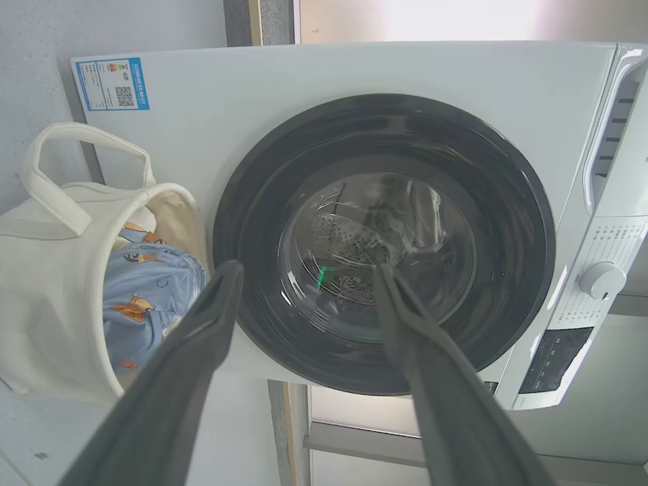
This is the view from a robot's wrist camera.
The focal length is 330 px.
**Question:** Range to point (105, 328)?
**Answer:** 374 millimetres

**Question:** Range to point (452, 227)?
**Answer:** 495 millimetres

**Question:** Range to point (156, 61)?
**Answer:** 442 millimetres

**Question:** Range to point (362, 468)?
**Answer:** 2262 millimetres

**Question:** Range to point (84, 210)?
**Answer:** 338 millimetres

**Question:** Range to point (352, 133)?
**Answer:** 420 millimetres

